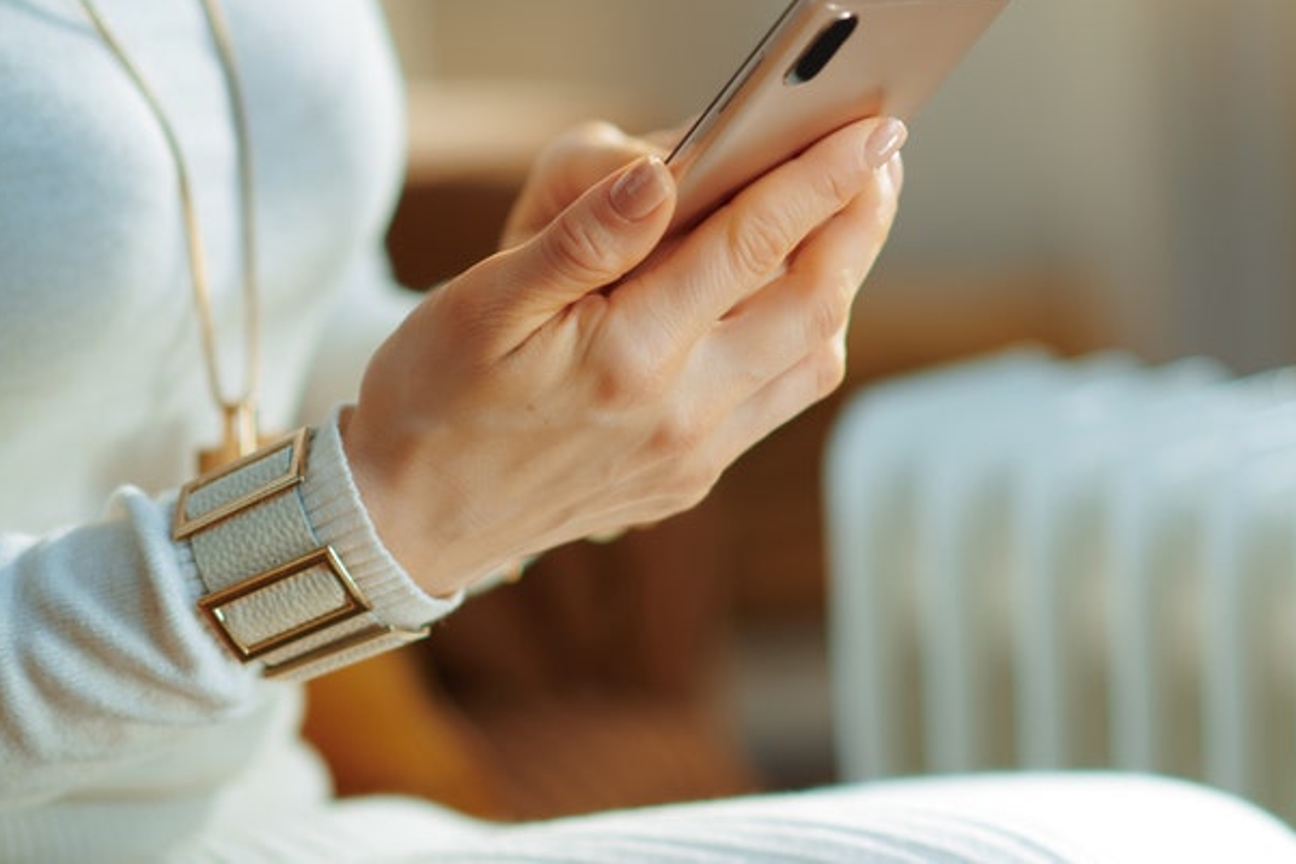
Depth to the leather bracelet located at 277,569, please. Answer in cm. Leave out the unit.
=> 80.8
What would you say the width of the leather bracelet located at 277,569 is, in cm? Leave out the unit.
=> 3.7
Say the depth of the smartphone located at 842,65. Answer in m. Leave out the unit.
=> 0.807
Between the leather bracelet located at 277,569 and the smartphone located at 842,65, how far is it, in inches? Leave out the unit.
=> 7.9
